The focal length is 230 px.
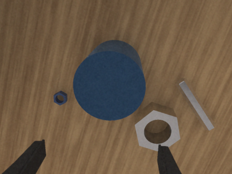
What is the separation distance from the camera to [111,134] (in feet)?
0.66

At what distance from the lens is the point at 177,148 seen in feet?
0.66

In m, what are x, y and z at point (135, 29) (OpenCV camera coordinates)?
(0.015, -0.042, 0.173)

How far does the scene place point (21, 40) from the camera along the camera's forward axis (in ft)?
0.59

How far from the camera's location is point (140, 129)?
0.18 m

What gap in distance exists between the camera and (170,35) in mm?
172

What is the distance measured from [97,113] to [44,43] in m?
0.08

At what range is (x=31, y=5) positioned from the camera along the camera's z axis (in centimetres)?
17.1

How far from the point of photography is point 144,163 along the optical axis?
0.21 metres

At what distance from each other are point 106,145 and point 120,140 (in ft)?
0.04

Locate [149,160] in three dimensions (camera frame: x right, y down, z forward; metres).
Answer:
(0.030, 0.065, 0.206)

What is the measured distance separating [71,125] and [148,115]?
0.07 m

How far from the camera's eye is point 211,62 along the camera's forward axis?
0.18 metres

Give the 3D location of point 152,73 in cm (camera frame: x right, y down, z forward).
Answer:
(2.8, -1.0, 18.2)

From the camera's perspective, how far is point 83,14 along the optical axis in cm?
17.1
